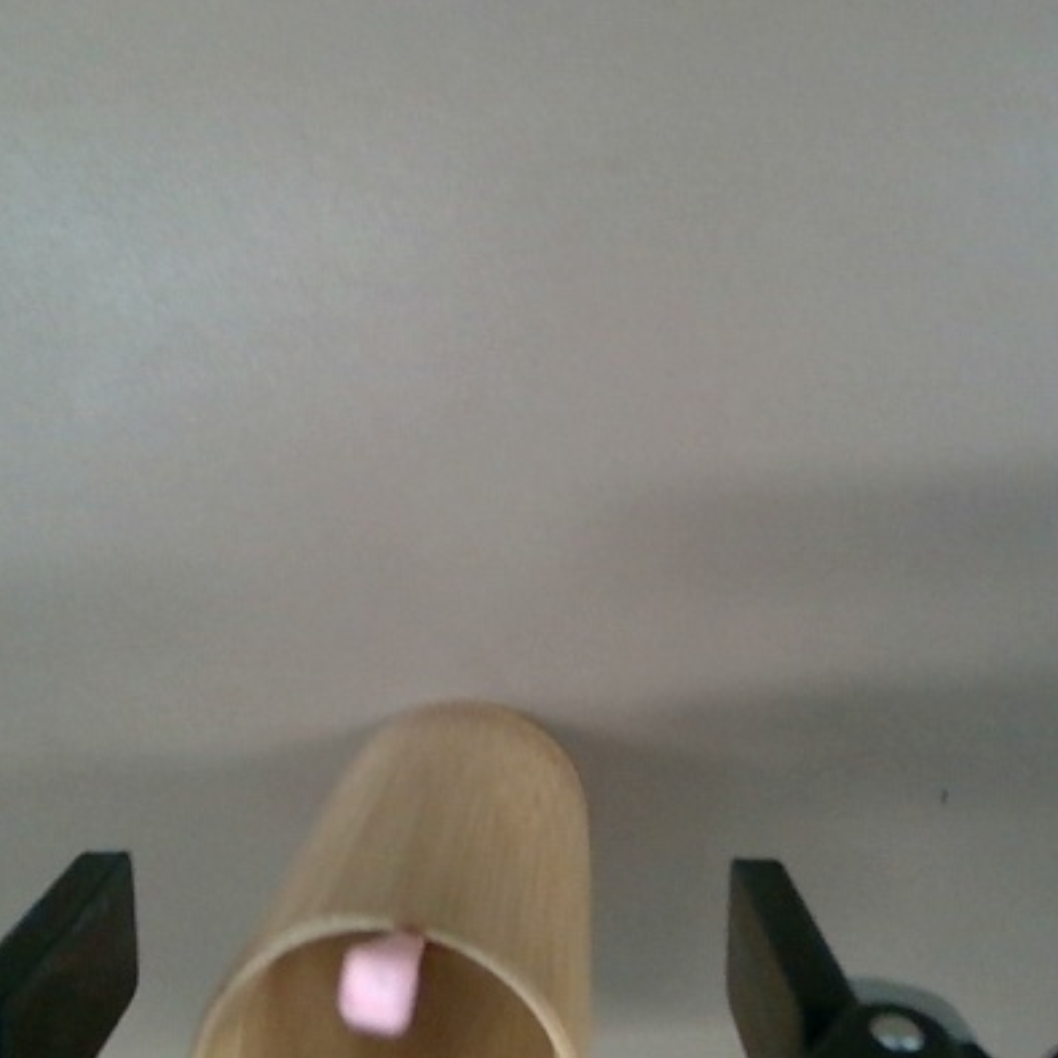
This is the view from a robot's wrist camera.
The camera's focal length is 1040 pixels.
Operator: Give me the width of the chopstick, please. Reply in plain English.
Robot: 1.4 cm or so.
Operator: How far away does the chopstick sit from the point where this was shot? Reply in plain English.
Robot: It's about 19.2 cm away.
